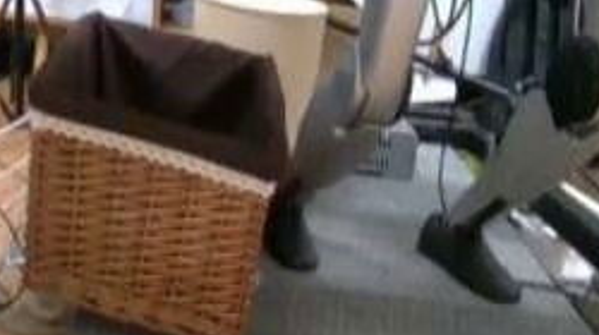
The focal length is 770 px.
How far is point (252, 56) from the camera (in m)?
1.259
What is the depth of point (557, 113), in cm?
104.7
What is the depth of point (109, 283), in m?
0.973
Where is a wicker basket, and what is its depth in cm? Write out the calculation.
Position in the image: (144, 230)
Edge pixels: (29, 200), (254, 268)
Apparent size = √((254 − 29)² + (268 − 200)²) = 235 px
Real size ≈ 28.4 cm
Depth = focal length × real size ÷ apparent size = 770 × 28.4 ÷ 235 = 93.1 cm
